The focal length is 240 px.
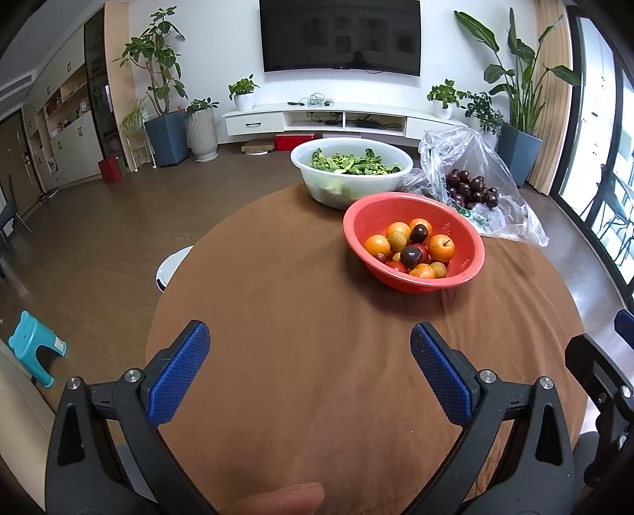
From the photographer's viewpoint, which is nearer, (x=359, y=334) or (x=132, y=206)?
(x=359, y=334)

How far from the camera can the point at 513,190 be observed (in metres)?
0.343

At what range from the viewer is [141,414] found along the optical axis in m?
0.046

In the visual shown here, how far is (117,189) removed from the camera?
1887 mm

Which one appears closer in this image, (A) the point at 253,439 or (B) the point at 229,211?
(A) the point at 253,439

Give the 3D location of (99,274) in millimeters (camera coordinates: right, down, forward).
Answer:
(-1191, 115, 1002)

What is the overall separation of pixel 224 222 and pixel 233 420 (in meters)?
0.335

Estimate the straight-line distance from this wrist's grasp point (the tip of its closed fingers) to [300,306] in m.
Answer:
0.156

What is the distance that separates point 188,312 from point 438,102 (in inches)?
82.07

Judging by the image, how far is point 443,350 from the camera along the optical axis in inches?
3.24

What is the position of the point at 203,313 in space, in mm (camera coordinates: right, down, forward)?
(-130, 73, 276)

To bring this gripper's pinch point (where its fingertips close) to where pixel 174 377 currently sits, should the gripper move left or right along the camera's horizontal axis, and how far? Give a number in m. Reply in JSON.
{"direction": "left", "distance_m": 0.049}

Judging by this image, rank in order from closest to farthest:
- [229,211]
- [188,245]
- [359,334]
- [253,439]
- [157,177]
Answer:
[253,439], [359,334], [188,245], [229,211], [157,177]

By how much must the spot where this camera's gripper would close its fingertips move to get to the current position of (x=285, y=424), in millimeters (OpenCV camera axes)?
(-21, 119, 51)

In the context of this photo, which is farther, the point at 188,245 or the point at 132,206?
the point at 132,206

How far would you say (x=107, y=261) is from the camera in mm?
1082

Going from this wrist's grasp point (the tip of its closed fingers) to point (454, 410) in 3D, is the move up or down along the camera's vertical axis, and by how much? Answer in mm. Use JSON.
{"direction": "down", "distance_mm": 20}

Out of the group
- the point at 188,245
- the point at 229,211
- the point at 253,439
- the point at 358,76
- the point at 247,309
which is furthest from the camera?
the point at 358,76

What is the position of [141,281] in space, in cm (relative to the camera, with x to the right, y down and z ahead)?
(-80.3, 12.7, 96.4)

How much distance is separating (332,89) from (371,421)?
228.2 centimetres

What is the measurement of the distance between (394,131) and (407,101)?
0.393 meters

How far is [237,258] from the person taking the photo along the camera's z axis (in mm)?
351

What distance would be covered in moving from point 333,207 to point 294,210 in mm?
71

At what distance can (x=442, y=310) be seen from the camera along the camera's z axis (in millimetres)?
266

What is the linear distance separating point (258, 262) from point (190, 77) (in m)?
2.422

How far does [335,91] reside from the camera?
180.4 centimetres

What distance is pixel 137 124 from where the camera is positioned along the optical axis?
1.813m
